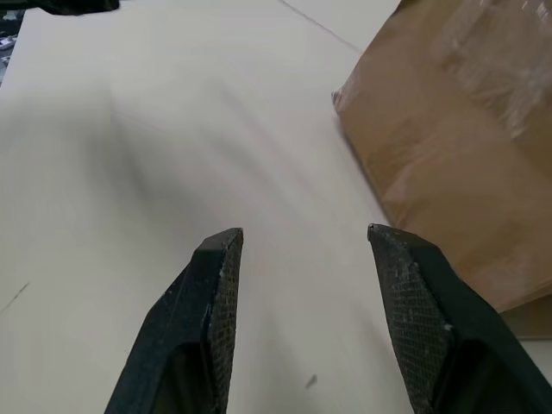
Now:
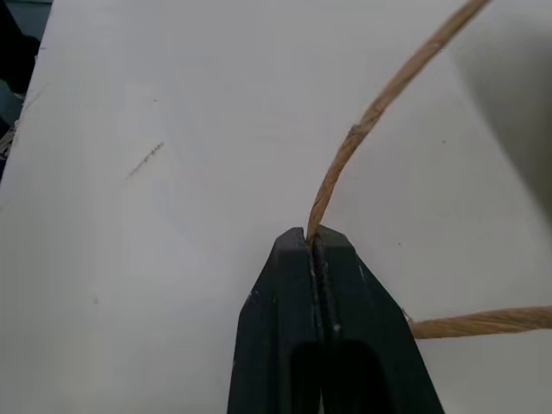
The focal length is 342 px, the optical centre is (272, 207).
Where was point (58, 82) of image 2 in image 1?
out of view
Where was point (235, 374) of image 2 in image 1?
on the gripper
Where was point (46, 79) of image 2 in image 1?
out of view
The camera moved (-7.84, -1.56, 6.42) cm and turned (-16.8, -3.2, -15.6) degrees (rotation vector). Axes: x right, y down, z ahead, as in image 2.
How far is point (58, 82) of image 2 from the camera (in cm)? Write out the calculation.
In image 1: out of view, so can't triangulate
Depth by eye ≈ 12.8 cm
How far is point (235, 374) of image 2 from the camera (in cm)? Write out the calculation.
In image 1: it moves with the camera, so can't triangulate
Depth by eye ≈ 5.9 cm
